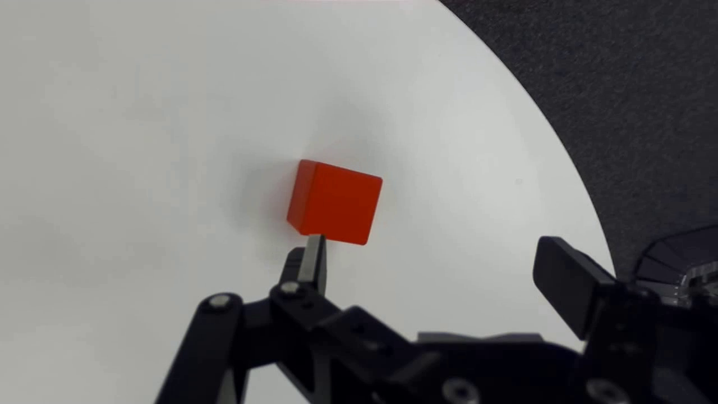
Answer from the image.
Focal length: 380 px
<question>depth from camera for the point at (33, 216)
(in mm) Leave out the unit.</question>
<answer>242</answer>
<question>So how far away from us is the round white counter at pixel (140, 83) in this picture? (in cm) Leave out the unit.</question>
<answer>25.2</answer>
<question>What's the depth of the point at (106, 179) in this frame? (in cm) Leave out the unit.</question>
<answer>25.3</answer>
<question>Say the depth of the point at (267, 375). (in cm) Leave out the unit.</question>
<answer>31.3</answer>
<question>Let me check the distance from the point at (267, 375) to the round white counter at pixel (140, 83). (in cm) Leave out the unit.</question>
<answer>23.8</answer>
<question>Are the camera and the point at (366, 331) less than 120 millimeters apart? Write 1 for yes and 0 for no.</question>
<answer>1</answer>
